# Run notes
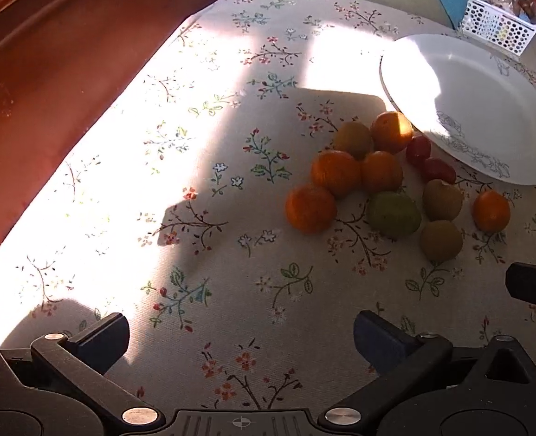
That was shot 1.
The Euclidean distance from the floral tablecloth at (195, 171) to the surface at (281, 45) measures 17.7cm.
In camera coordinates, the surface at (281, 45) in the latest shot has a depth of 32.6cm.
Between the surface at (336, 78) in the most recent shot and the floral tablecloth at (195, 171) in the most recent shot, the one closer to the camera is the floral tablecloth at (195, 171) in the most recent shot.
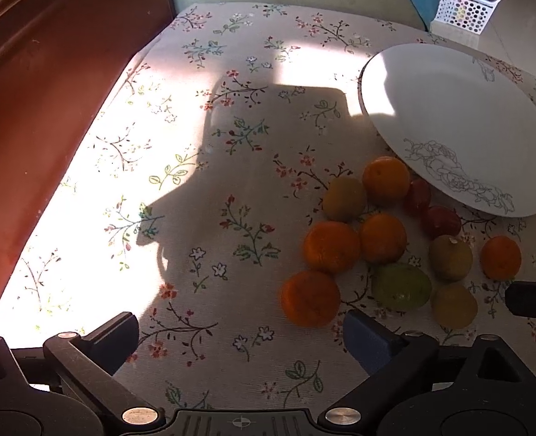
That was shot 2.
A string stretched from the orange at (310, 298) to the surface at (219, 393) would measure 7.1cm.
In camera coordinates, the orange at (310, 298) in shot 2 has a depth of 17.5cm.
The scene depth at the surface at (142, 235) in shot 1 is 22.0cm.
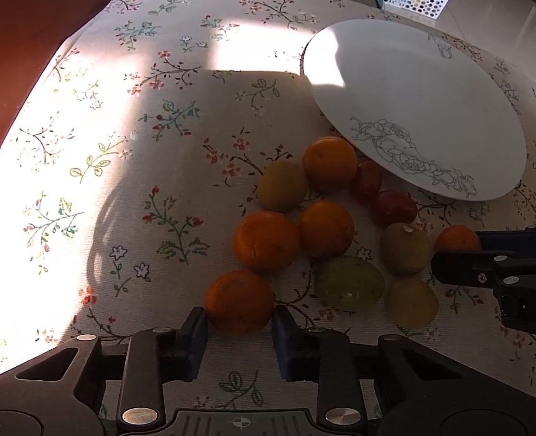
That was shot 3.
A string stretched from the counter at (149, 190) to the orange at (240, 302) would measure 9.4cm.
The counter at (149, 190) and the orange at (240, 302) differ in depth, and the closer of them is the orange.
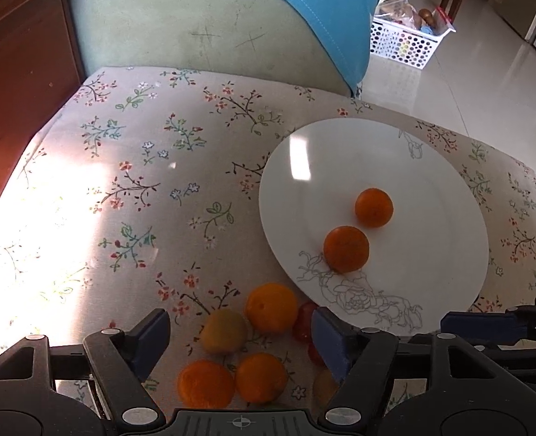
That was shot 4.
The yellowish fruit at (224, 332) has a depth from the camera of 19.5cm.
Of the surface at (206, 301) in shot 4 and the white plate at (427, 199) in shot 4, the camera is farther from the white plate at (427, 199) in shot 4.
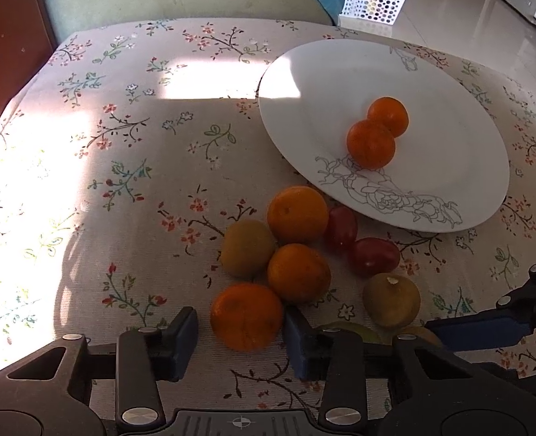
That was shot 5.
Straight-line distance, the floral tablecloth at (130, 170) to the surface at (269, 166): 9.1cm.
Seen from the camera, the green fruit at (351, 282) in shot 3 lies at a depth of 16.2cm.
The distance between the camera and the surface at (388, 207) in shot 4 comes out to 25.6cm.
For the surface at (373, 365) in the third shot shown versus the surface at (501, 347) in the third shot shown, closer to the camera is the surface at (373, 365) in the third shot shown.
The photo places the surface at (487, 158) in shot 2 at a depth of 24.7cm.
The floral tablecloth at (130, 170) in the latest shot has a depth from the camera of 21.3cm.
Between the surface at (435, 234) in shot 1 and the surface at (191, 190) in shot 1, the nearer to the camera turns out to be the surface at (435, 234) in shot 1.
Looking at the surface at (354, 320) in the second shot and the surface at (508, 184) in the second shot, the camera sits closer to the surface at (354, 320) in the second shot.
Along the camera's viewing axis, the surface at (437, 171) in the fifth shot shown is 22.7cm out.
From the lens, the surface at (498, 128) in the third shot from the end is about 25.1cm away.
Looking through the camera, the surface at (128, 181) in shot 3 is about 20.2cm away.
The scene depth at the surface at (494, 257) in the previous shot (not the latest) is 27.6cm.
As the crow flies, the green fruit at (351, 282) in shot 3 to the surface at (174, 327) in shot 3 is 9.0cm.
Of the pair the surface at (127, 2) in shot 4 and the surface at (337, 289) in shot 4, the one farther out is the surface at (127, 2) in shot 4.
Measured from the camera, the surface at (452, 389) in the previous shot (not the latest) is 6.3cm away.
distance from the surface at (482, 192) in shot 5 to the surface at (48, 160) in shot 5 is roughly 31.2cm
